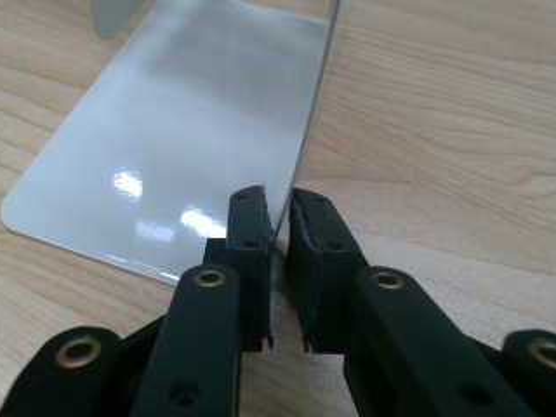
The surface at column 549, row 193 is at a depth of 13.6 cm.
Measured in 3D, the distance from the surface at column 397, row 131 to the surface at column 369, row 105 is 1.6 cm.
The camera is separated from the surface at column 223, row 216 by 11.9 cm.
